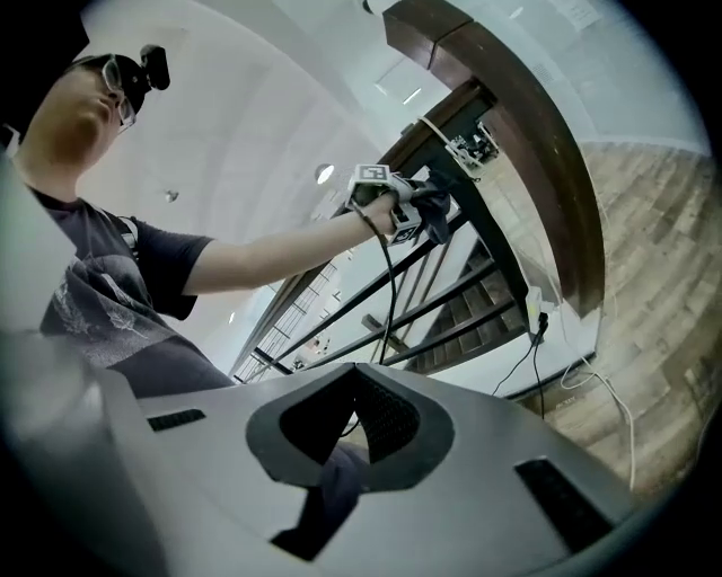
Q: How much distance separates the camera from pixel <353, 318>, in feet?
A: 9.3ft.
Q: Pixel <439, 311> closer than 17ft to the lens?
A: Yes.
Q: How far from pixel <354, 186> is pixel <410, 144>, in feet?
A: 0.6ft.
